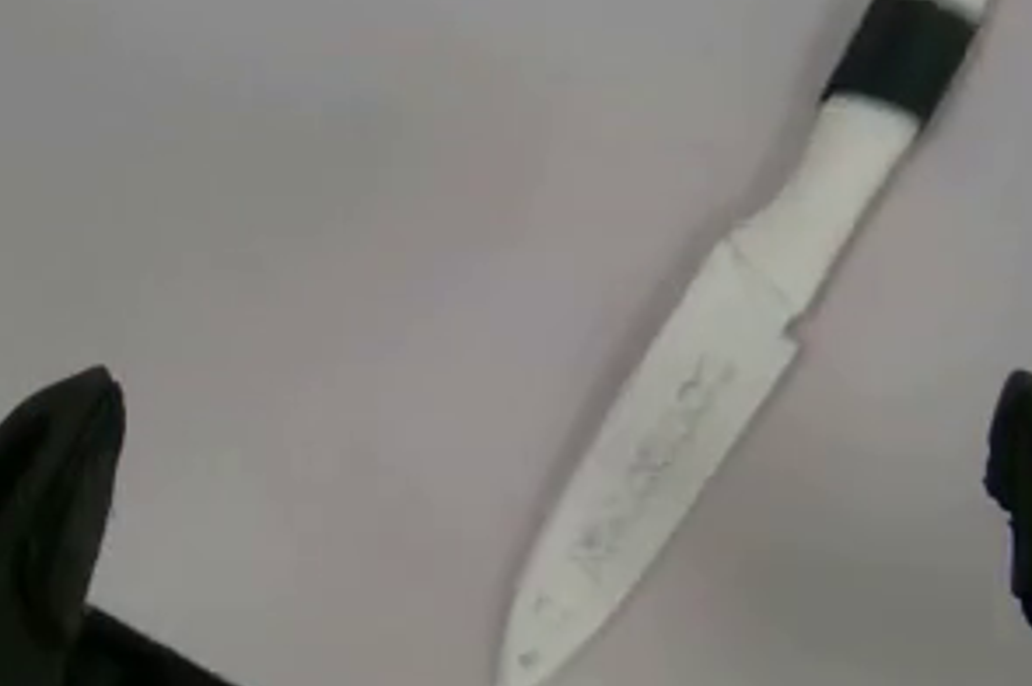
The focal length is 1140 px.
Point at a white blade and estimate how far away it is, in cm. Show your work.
Position in the image: (718, 351)
Opposite edges: (499, 684), (765, 285)
Size in the image = √((765 - 499)² + (684 - 285)²) = 480 px
Real size ≈ 10.4 cm
Depth = focal length × real size / size in the image = 1140 × 10.4 / 480 = 24.7 cm
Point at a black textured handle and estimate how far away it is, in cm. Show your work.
Position in the image: (904, 47)
Opposite edges: (855, 36), (949, 83)
Size in the image = √((949 - 855)² + (83 - 36)²) = 105 px
Real size ≈ 2.1 cm
Depth = focal length × real size / size in the image = 1140 × 2.1 / 105 = 22.8 cm
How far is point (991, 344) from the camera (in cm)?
23.5
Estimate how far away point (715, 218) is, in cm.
24.3
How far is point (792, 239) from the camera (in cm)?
23.7
